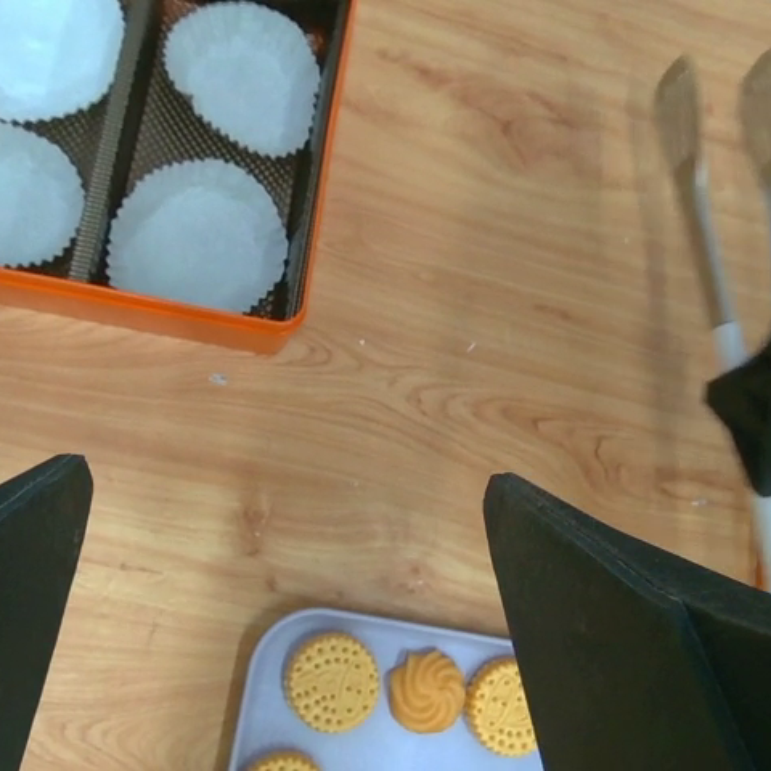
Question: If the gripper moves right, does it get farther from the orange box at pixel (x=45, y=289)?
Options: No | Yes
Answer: Yes

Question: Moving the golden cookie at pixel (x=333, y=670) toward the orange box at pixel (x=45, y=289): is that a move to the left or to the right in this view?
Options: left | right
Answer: left

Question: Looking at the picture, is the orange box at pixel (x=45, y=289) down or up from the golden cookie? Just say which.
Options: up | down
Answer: up

